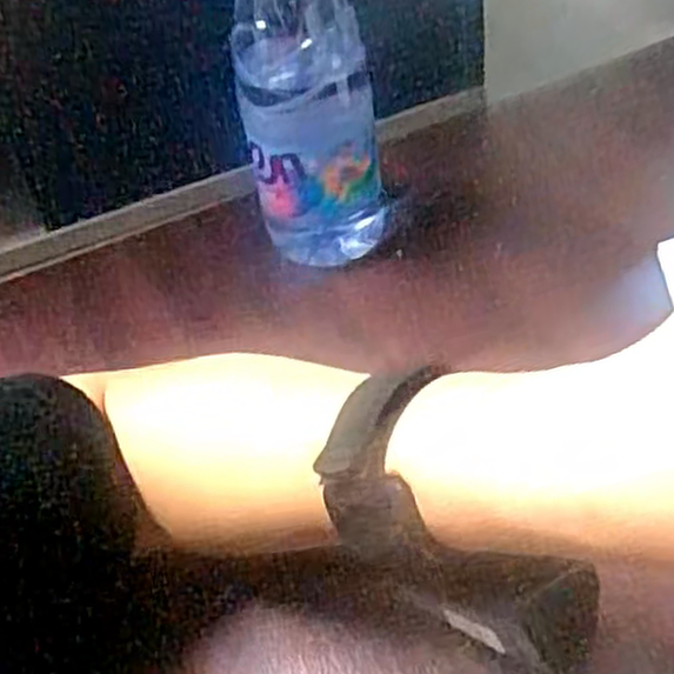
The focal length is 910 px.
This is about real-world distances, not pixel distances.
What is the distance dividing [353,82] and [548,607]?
1.007ft

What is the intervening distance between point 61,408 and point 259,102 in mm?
208

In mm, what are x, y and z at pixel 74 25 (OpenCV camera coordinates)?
(-137, -163, 480)

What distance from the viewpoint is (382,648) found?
35.8cm

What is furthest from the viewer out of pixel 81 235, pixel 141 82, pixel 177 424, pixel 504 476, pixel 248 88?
pixel 81 235

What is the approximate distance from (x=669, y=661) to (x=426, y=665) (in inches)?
3.56

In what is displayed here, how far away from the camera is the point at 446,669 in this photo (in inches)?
13.76

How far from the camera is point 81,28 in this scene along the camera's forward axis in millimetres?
483

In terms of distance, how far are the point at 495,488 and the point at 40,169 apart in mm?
401

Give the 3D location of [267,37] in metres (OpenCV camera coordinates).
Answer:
(-0.035, -0.153, 0.466)

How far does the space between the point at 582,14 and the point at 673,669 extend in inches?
28.53

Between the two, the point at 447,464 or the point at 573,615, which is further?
the point at 573,615

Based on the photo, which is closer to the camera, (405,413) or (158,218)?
(405,413)

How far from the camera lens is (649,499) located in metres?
0.21

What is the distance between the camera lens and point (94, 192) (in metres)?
0.57

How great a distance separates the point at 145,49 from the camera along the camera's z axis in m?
0.50

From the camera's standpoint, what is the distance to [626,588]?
1.140 feet

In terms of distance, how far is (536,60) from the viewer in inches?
36.24

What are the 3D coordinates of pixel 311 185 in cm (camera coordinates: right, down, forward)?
(-1.4, -8.0, 48.2)

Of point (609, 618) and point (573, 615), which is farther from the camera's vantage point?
point (609, 618)

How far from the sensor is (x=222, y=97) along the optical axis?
0.54 meters

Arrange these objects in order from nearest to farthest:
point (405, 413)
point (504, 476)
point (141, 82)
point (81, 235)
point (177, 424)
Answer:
1. point (504, 476)
2. point (405, 413)
3. point (177, 424)
4. point (141, 82)
5. point (81, 235)

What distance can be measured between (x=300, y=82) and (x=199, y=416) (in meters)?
0.21
